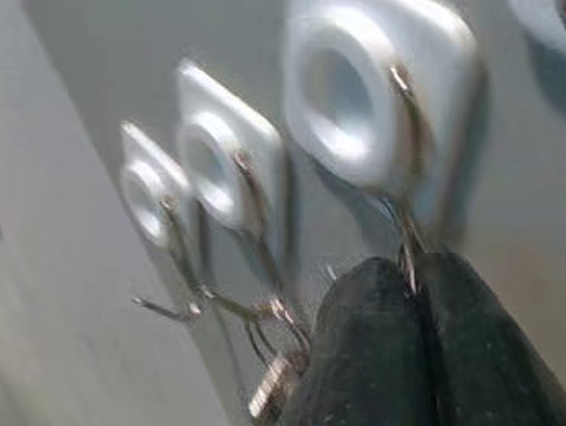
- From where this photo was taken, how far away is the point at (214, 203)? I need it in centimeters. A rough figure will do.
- approximately 17 cm
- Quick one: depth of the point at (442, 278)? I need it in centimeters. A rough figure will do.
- approximately 8 cm
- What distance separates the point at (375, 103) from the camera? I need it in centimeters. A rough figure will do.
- approximately 10 cm
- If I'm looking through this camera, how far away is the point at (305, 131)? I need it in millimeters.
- approximately 118 mm
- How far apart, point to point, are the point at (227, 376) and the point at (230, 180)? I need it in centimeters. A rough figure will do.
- approximately 11 cm
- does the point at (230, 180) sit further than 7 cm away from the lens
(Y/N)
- Y
